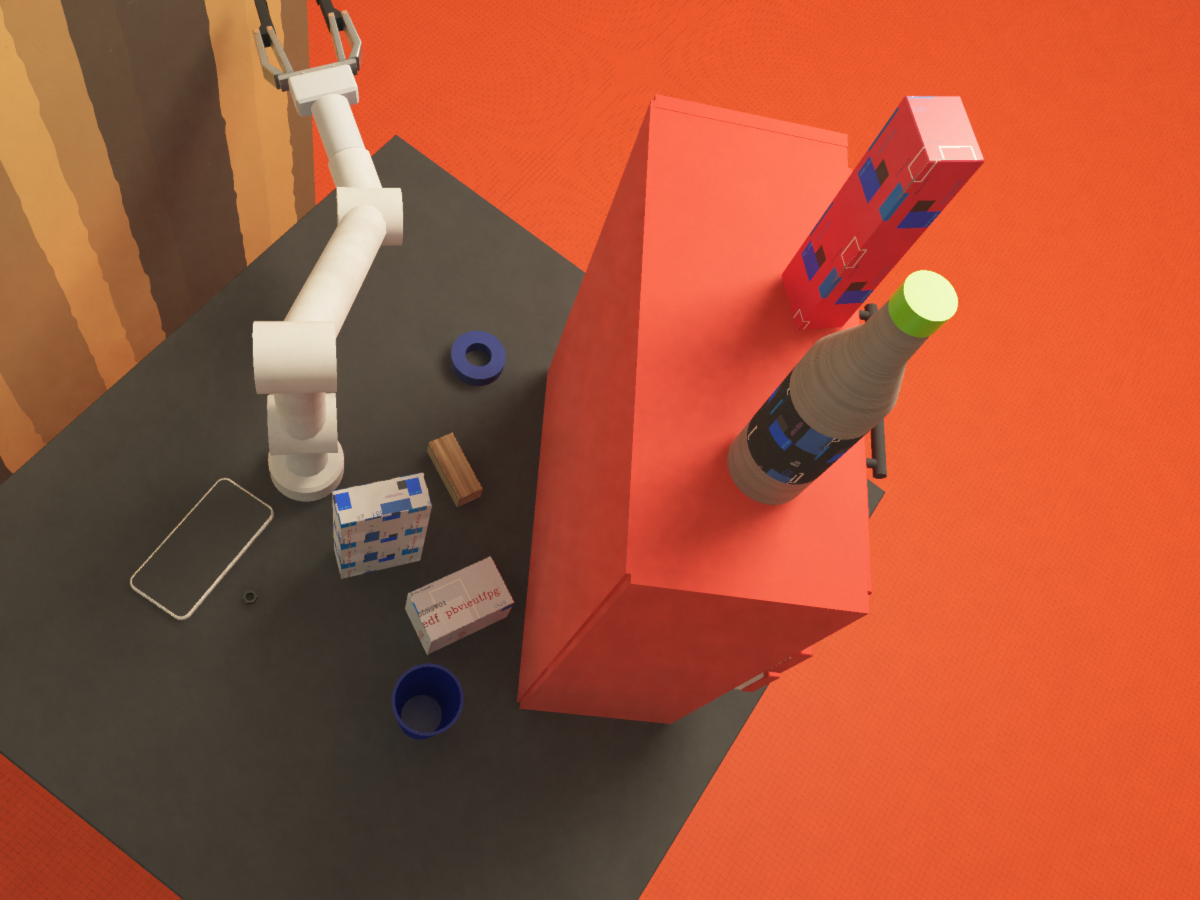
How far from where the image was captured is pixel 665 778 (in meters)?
1.126

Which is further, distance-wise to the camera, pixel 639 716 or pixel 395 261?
pixel 395 261

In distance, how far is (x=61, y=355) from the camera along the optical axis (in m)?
1.332

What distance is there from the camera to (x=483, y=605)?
1.091 meters

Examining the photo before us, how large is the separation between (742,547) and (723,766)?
1.502 m

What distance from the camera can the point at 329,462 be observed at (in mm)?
1145

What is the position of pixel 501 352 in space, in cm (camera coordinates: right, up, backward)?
(-11.9, 11.8, -126.3)

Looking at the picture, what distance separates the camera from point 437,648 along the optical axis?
1.118 m

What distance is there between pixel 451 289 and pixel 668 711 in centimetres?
57.9

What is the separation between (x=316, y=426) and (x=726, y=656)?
0.455 m

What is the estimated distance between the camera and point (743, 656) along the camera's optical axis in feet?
2.778

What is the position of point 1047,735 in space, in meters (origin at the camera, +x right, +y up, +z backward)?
(0.974, -0.621, -2.277)

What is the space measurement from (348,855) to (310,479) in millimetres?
387

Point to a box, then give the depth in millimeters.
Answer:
(380,524), 1005 millimeters

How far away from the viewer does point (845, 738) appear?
217.4 centimetres

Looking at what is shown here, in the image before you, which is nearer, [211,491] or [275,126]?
[211,491]

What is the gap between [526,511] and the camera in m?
1.211

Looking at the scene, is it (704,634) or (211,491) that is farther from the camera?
(211,491)

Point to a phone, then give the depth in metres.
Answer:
(202,549), 1.105 metres
